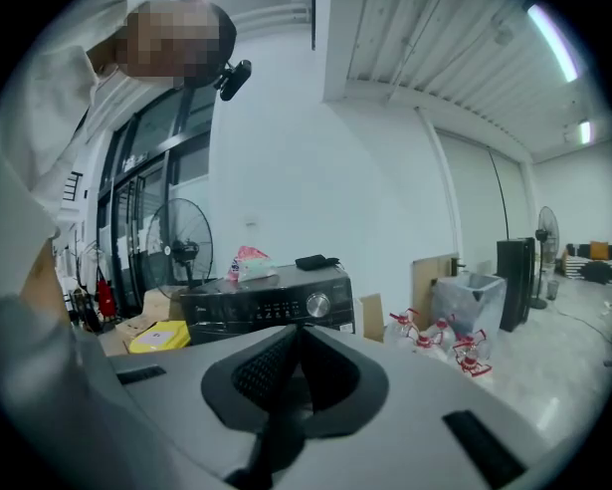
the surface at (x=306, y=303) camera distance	406 millimeters
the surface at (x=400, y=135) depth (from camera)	1212 millimeters
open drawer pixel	Not in frame
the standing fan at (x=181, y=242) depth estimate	935 millimeters
